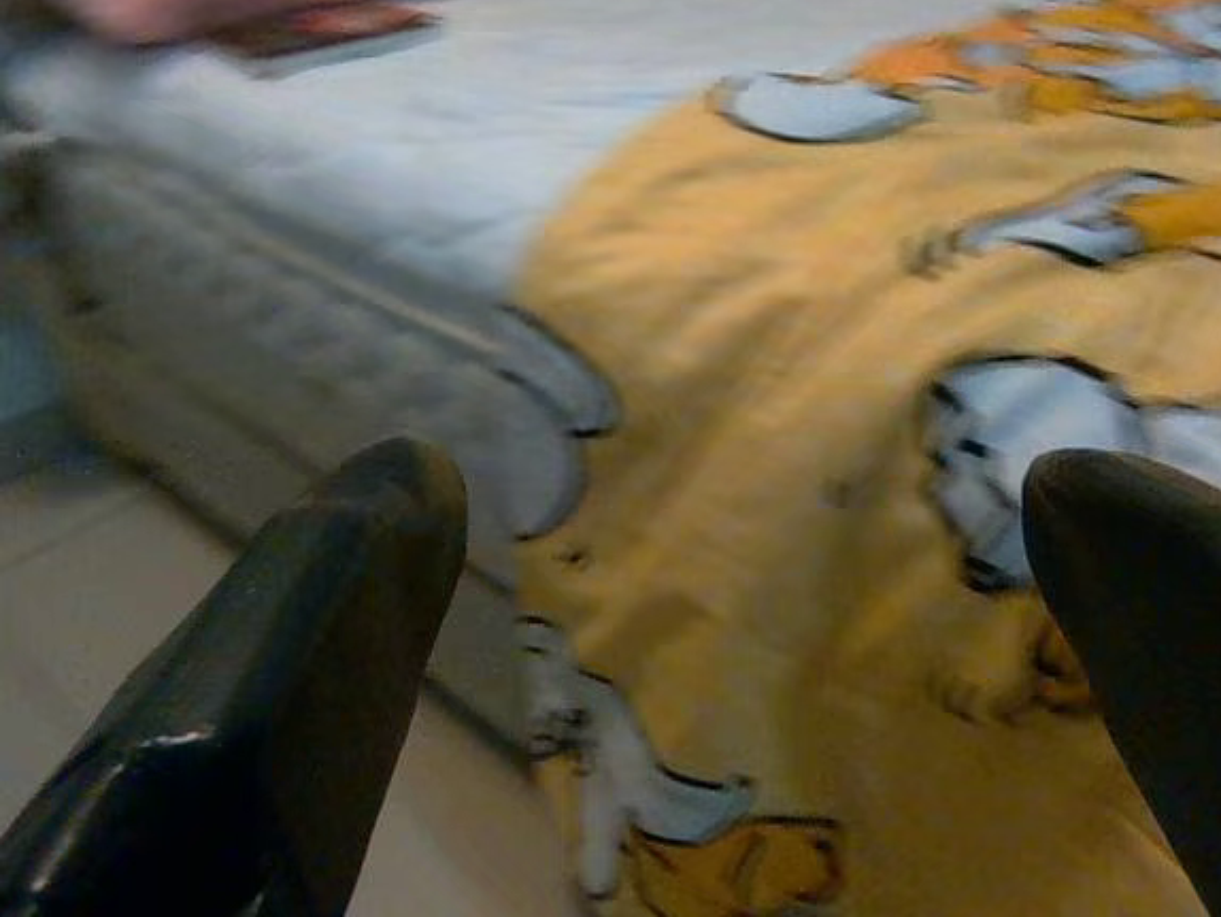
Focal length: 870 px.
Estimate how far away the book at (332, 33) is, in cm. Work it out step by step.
Real size ~ 19.9 cm
Endpoints: (227, 57), (429, 12)
Size in the image = sqrt((429 - 227)**2 + (57 - 12)**2) = 207 px
Distance from the camera = focal length * real size / size in the image = 870 * 19.9 / 207 = 83.6 cm
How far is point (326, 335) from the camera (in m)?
0.637
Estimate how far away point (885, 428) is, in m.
0.366
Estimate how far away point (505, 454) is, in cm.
53.8
